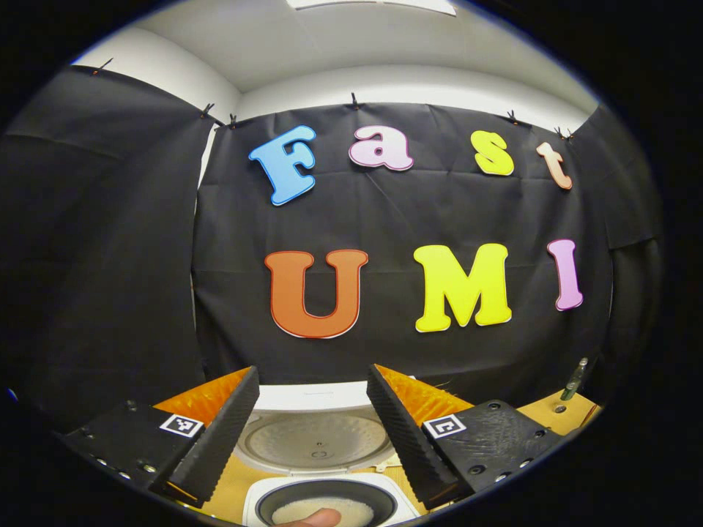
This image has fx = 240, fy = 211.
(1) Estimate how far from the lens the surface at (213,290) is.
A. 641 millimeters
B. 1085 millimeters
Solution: A.
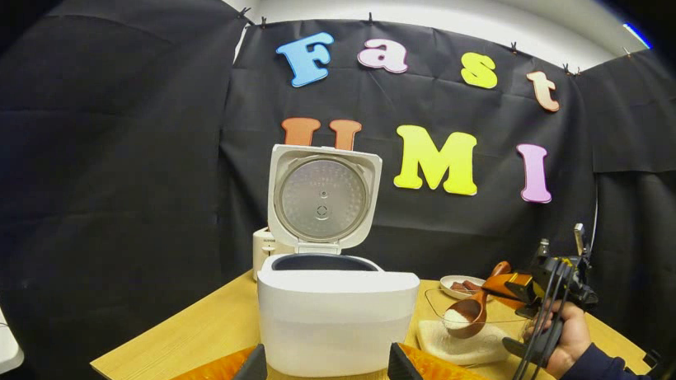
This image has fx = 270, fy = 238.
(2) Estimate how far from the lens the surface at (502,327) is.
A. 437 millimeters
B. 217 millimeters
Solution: A.
